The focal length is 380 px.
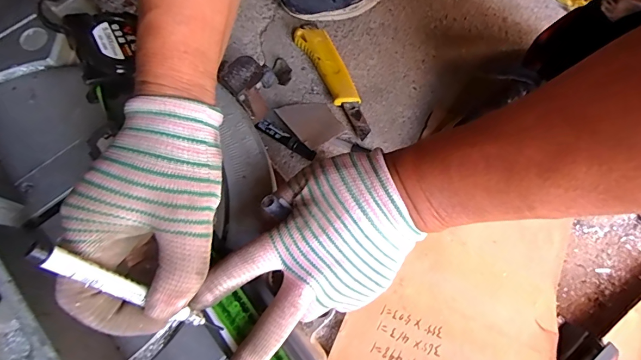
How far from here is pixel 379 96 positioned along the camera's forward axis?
0.476m

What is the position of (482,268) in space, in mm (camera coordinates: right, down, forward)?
(166, 91, 391)

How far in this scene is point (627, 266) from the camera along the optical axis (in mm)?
411

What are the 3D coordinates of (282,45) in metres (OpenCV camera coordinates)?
(-0.050, -0.178, 0.504)

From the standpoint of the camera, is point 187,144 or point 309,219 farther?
point 309,219

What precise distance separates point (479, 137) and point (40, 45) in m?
0.401

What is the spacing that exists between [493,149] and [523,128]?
19 mm

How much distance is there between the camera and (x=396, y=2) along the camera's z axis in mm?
528

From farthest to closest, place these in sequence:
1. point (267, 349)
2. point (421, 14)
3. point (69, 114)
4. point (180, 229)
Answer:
1. point (421, 14)
2. point (69, 114)
3. point (267, 349)
4. point (180, 229)

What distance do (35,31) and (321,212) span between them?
33.9 centimetres

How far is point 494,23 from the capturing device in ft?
1.693

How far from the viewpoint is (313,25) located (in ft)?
1.669

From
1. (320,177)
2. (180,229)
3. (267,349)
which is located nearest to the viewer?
(180,229)

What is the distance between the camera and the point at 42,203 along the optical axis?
318 millimetres

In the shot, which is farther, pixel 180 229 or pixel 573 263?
pixel 573 263

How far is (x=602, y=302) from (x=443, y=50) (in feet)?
1.122

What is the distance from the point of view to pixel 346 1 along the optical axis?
0.490 meters

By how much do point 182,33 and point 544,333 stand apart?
15.51 inches

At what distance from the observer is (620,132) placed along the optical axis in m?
0.171

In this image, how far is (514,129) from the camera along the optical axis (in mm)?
214

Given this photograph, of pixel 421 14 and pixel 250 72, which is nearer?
pixel 250 72

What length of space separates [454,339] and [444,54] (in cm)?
34.9

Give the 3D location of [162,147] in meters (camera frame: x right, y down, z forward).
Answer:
(-0.088, -0.018, 0.213)
